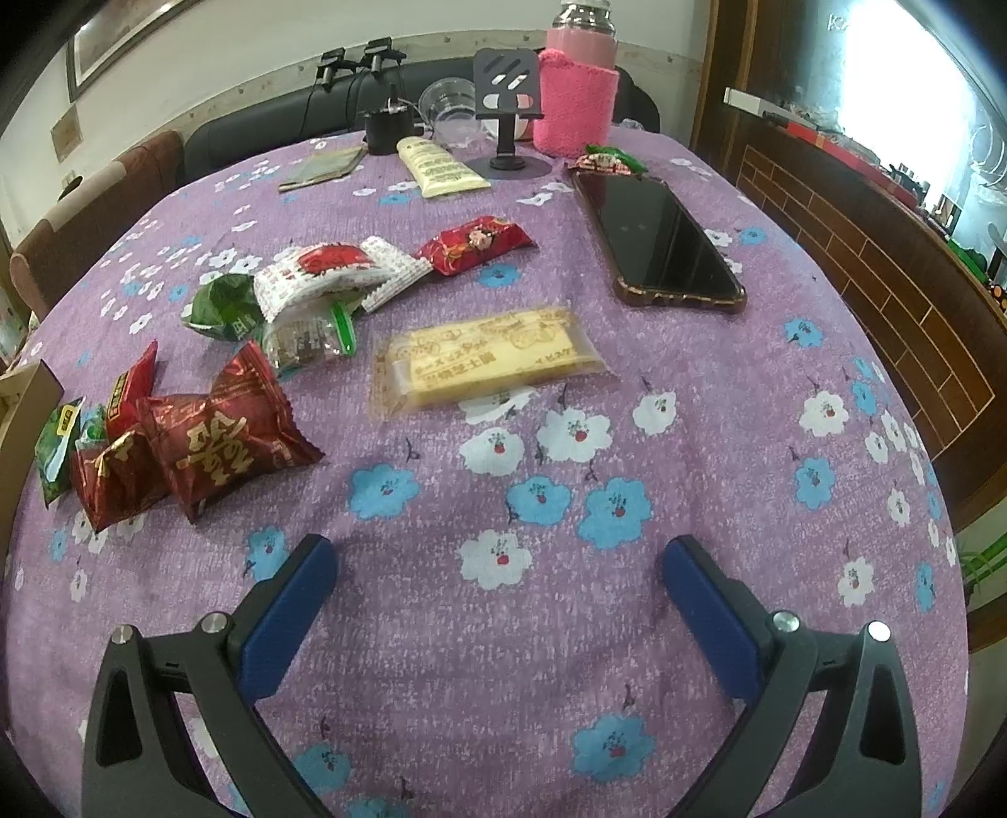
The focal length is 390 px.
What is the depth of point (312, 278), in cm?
13.8
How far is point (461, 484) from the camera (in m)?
0.121
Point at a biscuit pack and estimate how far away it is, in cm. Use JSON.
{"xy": [484, 365], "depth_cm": 13.9}
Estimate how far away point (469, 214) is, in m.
0.227
